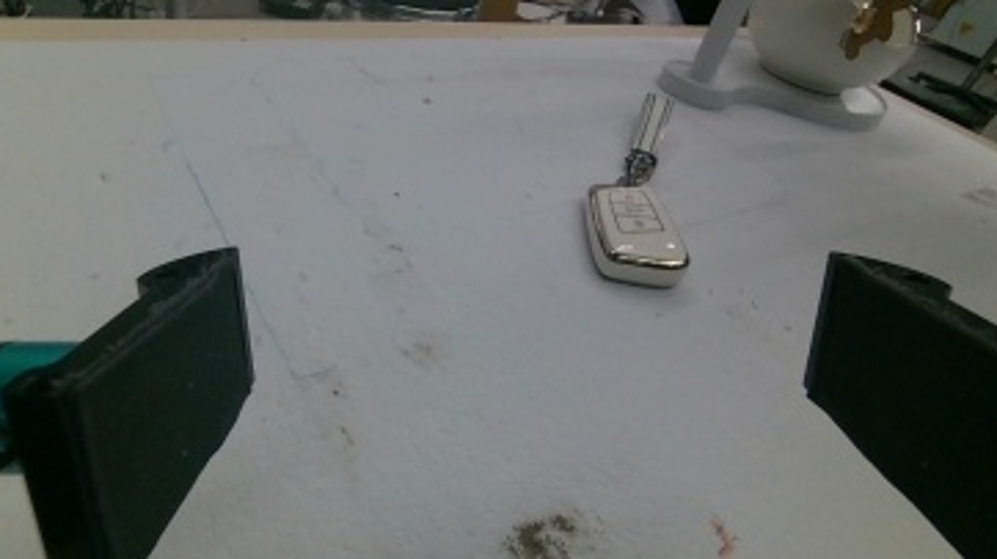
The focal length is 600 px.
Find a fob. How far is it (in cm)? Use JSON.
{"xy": [637, 243], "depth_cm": 26.1}
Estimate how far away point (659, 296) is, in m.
0.261
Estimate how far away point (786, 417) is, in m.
0.220
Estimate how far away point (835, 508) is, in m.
0.193
